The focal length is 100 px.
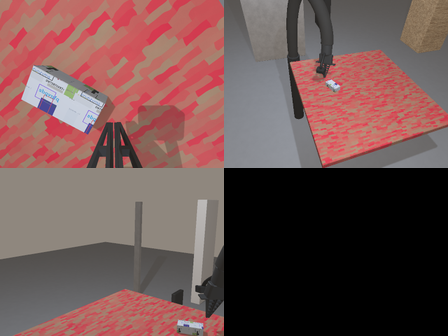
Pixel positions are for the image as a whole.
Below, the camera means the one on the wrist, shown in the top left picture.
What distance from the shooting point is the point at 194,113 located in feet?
0.416

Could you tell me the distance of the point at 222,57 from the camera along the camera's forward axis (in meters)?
0.113

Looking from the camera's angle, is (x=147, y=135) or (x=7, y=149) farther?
(x=7, y=149)

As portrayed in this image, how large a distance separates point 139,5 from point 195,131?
17.6cm

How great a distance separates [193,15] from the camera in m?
0.108

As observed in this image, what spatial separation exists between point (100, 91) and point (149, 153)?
0.117 m

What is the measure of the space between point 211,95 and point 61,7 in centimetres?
21.6

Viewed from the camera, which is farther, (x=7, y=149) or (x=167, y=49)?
(x=7, y=149)

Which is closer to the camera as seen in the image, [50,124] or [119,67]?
[119,67]

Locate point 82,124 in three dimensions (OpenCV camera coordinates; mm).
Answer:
(-33, 46, 108)

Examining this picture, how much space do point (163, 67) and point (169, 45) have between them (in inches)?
1.02

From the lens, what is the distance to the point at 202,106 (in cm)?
12.4

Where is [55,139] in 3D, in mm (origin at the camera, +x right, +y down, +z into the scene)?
(-87, 86, 148)

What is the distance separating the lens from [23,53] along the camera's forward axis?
0.128m

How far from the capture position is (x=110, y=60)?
0.122 m

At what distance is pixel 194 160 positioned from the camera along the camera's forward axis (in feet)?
0.454

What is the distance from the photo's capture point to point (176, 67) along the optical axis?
118mm

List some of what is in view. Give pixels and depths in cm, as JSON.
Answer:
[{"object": "box", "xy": [64, 97], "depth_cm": 10.4}]
